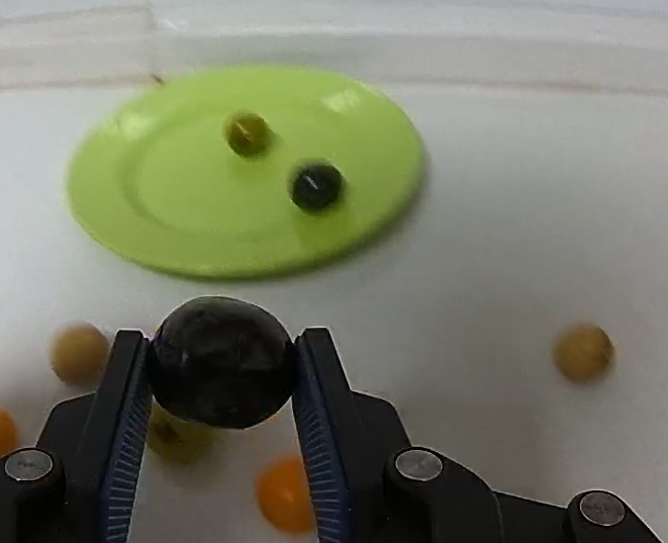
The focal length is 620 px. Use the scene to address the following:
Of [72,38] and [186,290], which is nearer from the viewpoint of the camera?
[186,290]

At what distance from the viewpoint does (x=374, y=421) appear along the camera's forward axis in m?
0.094

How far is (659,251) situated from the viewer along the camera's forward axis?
326 mm

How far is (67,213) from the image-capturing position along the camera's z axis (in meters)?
0.361

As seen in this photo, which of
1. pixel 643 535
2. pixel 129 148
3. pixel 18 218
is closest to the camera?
pixel 643 535

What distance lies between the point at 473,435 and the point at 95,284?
0.672ft

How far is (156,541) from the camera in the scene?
0.709ft

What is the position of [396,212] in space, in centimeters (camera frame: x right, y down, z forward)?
(3.6, -3.3, 35.6)

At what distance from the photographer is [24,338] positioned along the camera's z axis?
0.938ft

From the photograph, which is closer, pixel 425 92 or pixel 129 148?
pixel 129 148

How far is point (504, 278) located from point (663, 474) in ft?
0.432

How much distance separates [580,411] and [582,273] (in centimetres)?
8.7

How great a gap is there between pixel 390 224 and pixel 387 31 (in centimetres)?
17.9

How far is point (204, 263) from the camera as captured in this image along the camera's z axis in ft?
0.997

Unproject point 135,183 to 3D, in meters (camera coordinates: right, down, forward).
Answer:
(-0.122, -0.054, 0.370)

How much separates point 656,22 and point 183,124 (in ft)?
1.249

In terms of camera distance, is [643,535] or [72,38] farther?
[72,38]

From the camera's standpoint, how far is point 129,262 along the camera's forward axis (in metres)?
0.328

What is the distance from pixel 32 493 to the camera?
2.69 inches

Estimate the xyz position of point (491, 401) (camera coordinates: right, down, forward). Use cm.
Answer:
(7.0, 5.7, 26.3)

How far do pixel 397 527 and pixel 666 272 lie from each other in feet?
0.973

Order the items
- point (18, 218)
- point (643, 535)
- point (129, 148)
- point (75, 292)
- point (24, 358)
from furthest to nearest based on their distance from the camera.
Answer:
point (129, 148), point (18, 218), point (75, 292), point (24, 358), point (643, 535)

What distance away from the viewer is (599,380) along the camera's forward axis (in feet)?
0.877
